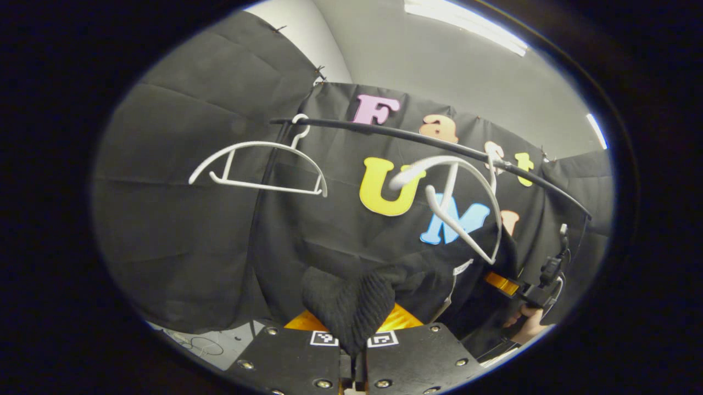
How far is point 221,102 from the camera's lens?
0.563 metres

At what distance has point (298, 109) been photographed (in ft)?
3.761

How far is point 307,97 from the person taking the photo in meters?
1.150

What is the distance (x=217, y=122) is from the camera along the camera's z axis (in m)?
0.602

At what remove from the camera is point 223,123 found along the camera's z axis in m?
0.642

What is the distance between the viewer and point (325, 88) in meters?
1.185

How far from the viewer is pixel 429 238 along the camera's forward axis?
2.265 ft

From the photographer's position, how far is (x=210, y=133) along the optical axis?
1.941ft
